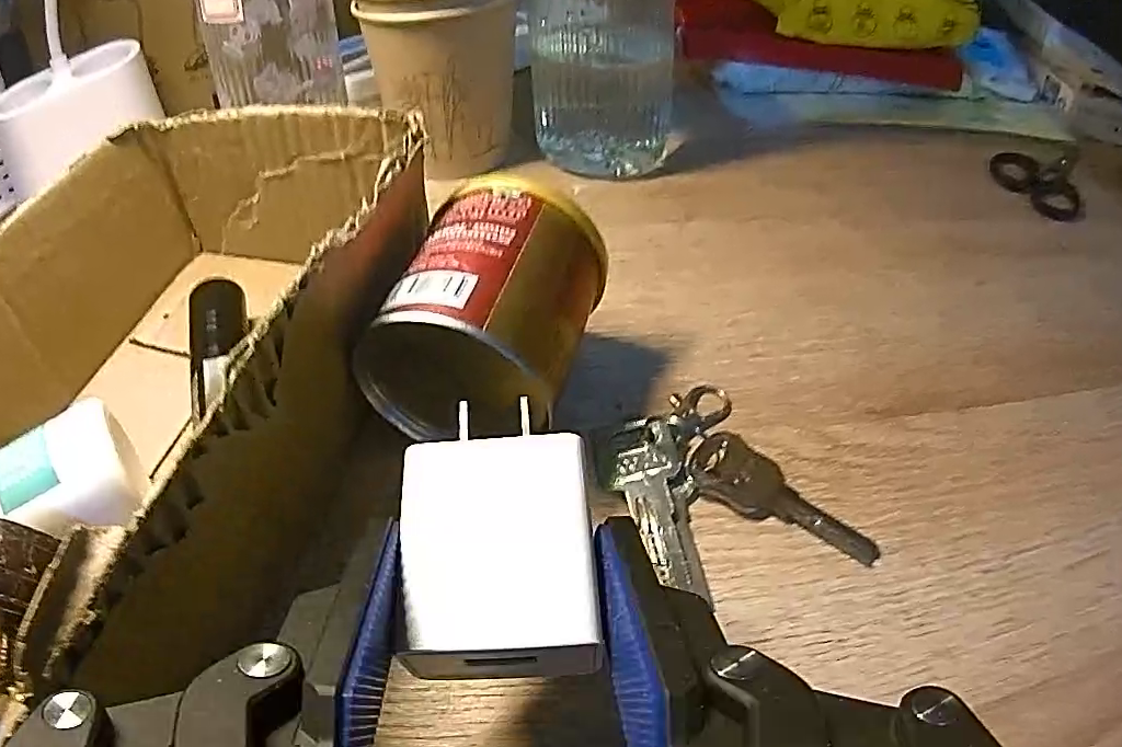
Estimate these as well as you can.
- Does nudging the yellow pouch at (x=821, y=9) toward the left edge of the picture mean closing in on the white charger plug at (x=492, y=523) sideways?
= yes
- Suppose the frame were flipped horizontally; would the white charger plug then be leftward of the yellow pouch?
= no
- Suppose a laser rangefinder on the camera measures both. Which reflection returns sooner, the white charger plug or the yellow pouch?
= the white charger plug
- Would the box at (x=297, y=192) have to move leftward in the picture to reach its centre?
= no
- If the camera's far clipping plane were pulled steadily inward, which of the white charger plug or the yellow pouch would get clipped first?
= the yellow pouch
